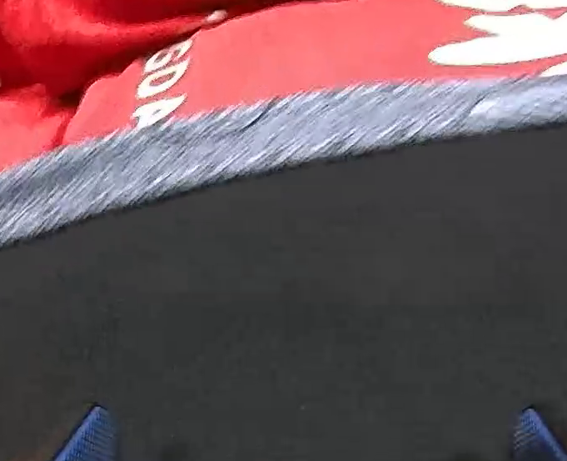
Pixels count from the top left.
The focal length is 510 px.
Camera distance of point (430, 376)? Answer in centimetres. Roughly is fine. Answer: 14 centimeters
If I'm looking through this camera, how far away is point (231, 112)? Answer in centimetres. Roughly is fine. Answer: 21 centimeters
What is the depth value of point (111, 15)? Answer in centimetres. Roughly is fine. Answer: 32 centimeters
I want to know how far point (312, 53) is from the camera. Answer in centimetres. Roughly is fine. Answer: 29 centimeters
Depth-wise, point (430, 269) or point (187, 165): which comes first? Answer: Point (430, 269)
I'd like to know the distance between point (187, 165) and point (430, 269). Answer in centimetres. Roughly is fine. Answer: 10 centimeters
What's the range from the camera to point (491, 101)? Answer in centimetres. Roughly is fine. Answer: 20 centimeters
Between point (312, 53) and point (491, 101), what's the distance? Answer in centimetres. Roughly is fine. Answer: 12 centimeters
